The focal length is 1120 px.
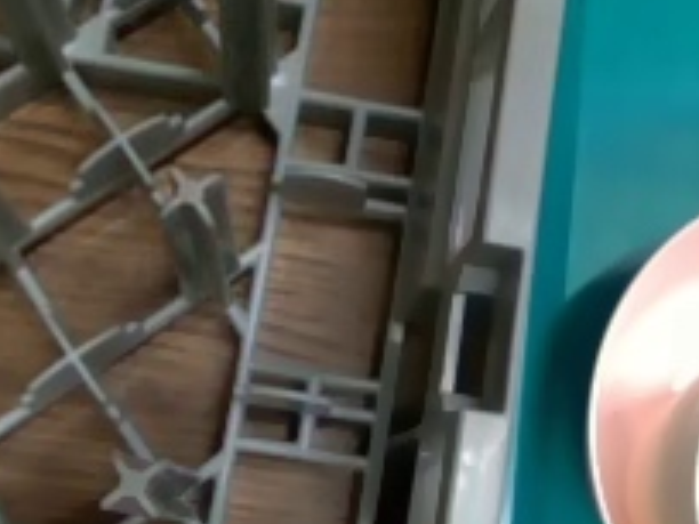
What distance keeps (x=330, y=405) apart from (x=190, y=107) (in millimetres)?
90

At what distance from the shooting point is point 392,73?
30.8cm

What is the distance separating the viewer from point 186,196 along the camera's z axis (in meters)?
0.198

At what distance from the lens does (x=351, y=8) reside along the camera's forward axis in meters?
0.312

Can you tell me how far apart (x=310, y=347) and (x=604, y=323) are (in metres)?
0.078

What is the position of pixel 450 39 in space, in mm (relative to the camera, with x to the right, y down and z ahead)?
(25, -55, 277)

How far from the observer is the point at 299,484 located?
279 mm

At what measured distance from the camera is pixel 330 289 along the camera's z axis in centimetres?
29.3

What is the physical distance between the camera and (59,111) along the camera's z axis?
29.8 centimetres

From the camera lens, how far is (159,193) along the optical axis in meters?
0.268

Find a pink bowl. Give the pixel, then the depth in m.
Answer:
[649, 398], 0.249 m

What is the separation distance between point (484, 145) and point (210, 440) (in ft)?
0.368

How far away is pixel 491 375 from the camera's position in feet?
0.656

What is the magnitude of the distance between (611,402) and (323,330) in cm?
7.9

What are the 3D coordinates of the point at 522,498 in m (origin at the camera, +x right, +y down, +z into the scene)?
(0.044, 0.060, 0.282)
